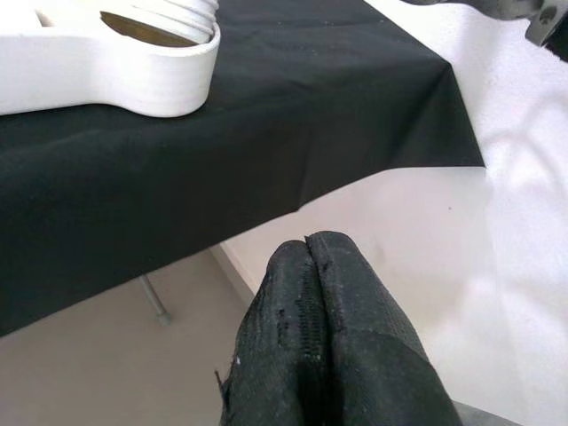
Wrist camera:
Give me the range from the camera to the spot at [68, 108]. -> 22.0cm
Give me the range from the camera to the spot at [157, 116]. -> 23.1cm
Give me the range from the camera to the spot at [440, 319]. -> 51.6cm
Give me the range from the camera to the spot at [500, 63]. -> 32.4cm
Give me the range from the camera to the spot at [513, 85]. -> 32.3cm
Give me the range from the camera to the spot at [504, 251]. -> 40.4cm
